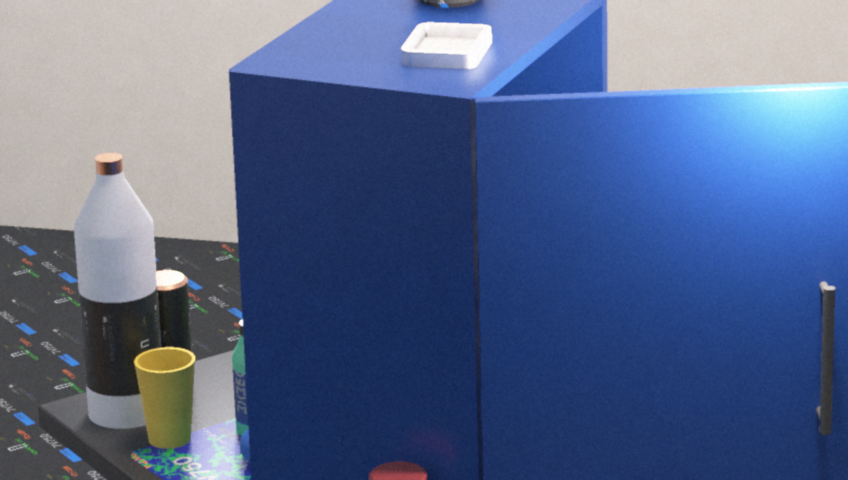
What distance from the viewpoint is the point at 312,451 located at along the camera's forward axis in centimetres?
284.9

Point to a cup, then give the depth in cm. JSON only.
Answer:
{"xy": [167, 395], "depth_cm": 314.5}

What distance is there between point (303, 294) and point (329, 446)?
0.163 metres

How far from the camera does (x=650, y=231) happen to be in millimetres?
2685

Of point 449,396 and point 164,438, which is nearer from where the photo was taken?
point 449,396

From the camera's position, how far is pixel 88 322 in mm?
3195

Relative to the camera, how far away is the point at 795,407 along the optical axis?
2760 millimetres

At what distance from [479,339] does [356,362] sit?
13.3 cm

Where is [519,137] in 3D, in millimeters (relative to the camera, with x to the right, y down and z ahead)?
(89, -95, 2644)

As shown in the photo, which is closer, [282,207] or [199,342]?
[282,207]

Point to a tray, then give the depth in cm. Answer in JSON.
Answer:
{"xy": [446, 45], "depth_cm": 277.8}

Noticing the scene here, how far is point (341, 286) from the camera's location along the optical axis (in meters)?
2.766

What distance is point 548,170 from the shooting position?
2.657 m

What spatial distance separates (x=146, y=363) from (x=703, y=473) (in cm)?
71.3

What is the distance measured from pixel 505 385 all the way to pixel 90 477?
2306 mm

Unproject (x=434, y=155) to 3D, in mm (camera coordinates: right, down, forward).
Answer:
(10, -79, 2673)

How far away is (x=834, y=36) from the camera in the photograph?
544.1cm

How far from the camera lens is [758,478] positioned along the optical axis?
2.786 m

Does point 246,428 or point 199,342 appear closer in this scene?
point 246,428
